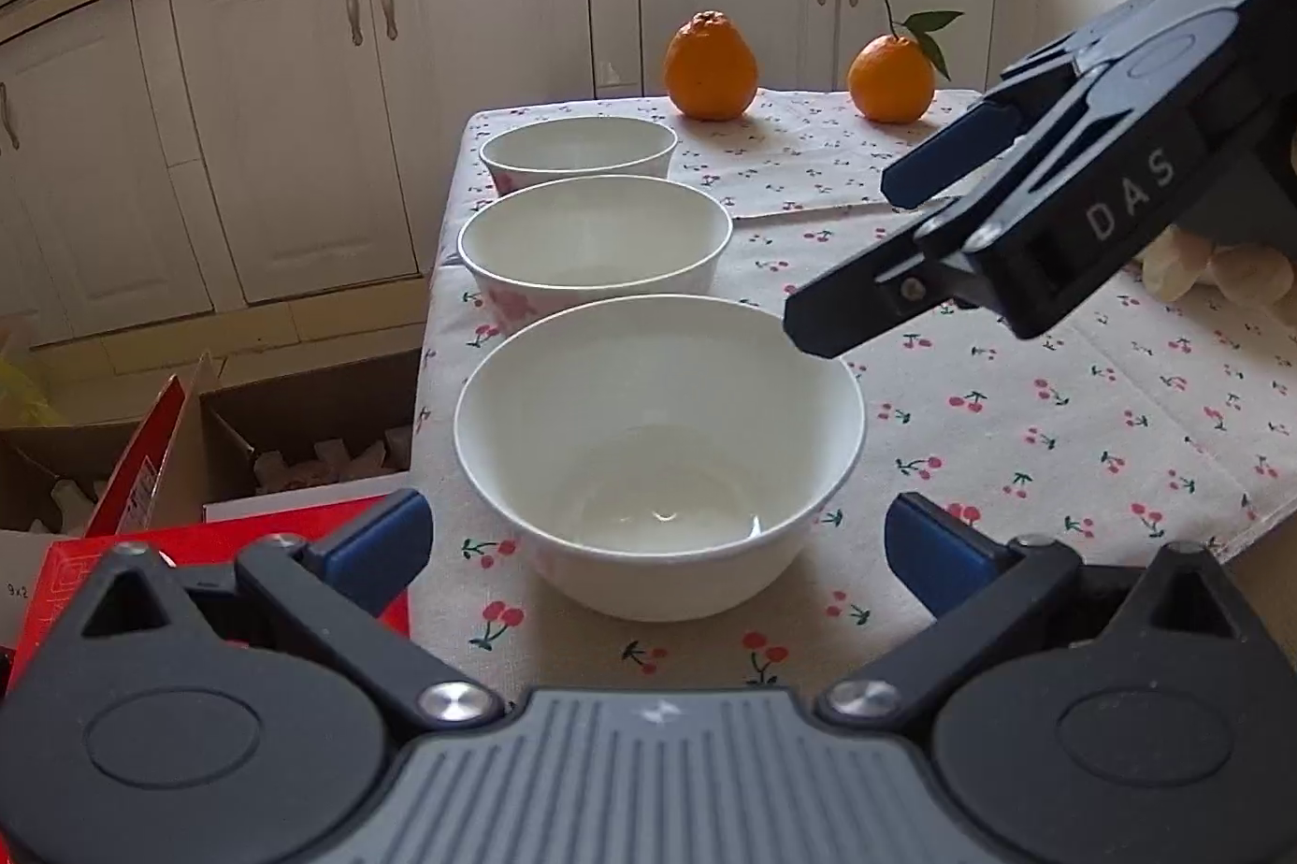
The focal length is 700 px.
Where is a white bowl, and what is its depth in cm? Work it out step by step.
Location: (545, 250)
Opposite edges: (470, 269), (729, 217)
Span in pixels = sqrt((729 - 470)**2 + (269 - 217)**2) = 264 px
Actual span ~ 11.0 cm
Depth = focal length * actual span / span in pixels = 700 * 11.0 / 264 = 29.2 cm
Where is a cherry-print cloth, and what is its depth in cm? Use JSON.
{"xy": [1127, 431], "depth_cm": 24.3}
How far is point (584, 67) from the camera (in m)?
1.165
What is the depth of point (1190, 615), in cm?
6.6
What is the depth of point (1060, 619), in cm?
7.9
